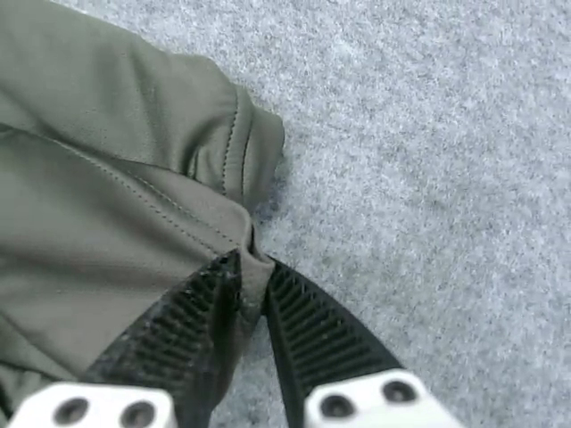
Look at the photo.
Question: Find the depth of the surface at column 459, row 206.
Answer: It's roughly 19.7 centimetres from the lens.

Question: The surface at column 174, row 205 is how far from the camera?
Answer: 15.5 centimetres or so.

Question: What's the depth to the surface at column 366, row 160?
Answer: About 19.2 centimetres.

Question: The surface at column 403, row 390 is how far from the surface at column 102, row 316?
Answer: I get 11.4 centimetres.

